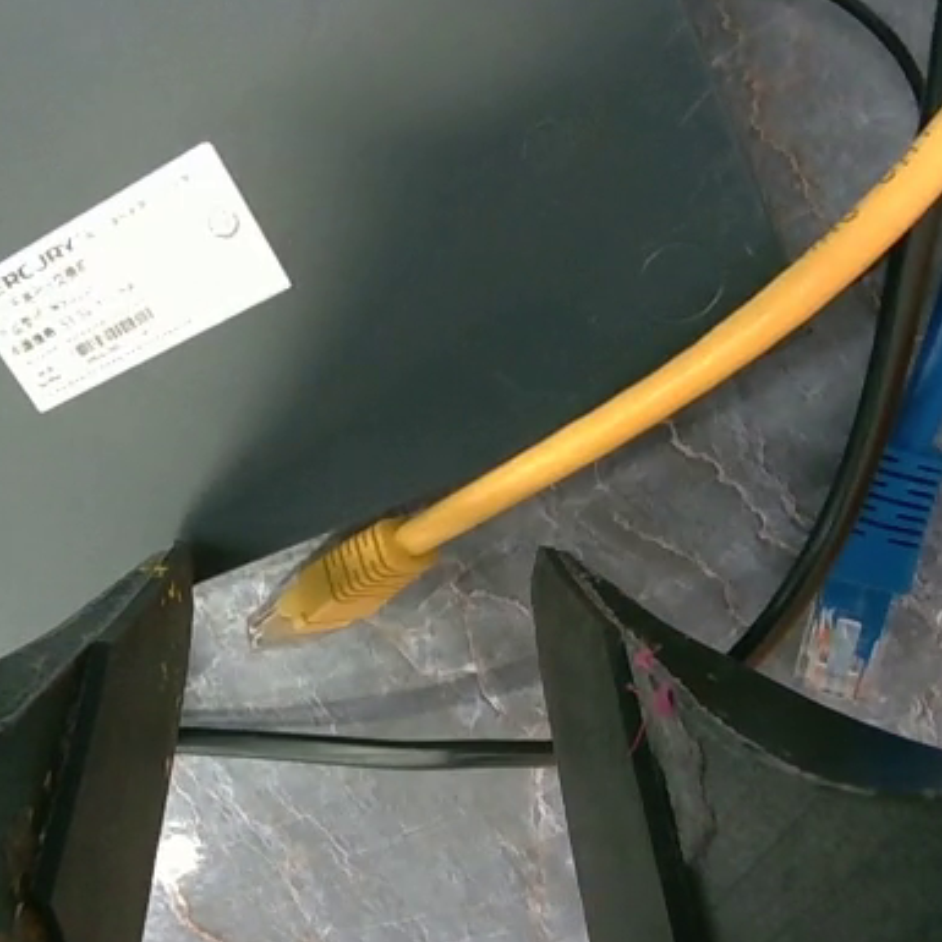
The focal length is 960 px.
Suppose the frame were flipped horizontally; would the yellow plug seen at x=343, y=578 then be leftward of the white printed label seen at x=123, y=272?

Yes

Suppose someone pokes the flat black rectangular switch box seen at x=258, y=77 so it slides right in the picture; does it go toward the centre or away from the centre of the frame?

Toward the centre

Of the white printed label seen at x=123, y=272 or the yellow plug seen at x=343, y=578, which one would someone be wrong to call the one on the right in this photo?

The white printed label

On which side should I place a label so it sits over the flat black rectangular switch box seen at x=258, y=77, left or right?

Left

